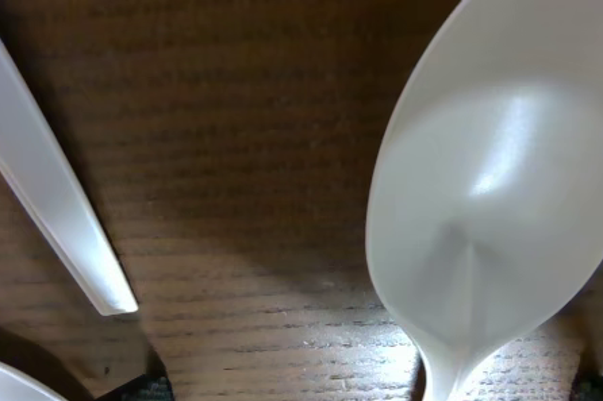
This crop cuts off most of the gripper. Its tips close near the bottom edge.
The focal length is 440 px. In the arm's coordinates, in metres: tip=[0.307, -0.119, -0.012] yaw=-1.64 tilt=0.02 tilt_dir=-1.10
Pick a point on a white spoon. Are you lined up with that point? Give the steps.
White spoon: at (513, 154)
Where the gripper would land: (362, 398)
Gap right in the picture ≈ 0.022 m
Gap up in the picture ≈ 0.056 m
Picture right, in the arm's axes = (cos(yaw), sin(yaw)) = (cos(-1.64), sin(-1.64)) = (-0.069, -0.998)
Picture up, in the arm's axes = (-sin(yaw), cos(yaw)) = (0.998, -0.069)
Move = gap right * picture right + gap up * picture up = 0.022 * (-0.069, -0.998) + 0.056 * (0.998, -0.069) = (0.054, -0.026) m
Target = tip + move = (0.307, -0.119) + (0.054, -0.026) = (0.361, -0.145) m
Distance to move = sqrt(0.054^2 + (-0.026)^2) = 0.060 m
Lined up (within 0.02 m)? 0.060 >= 0.02, so no
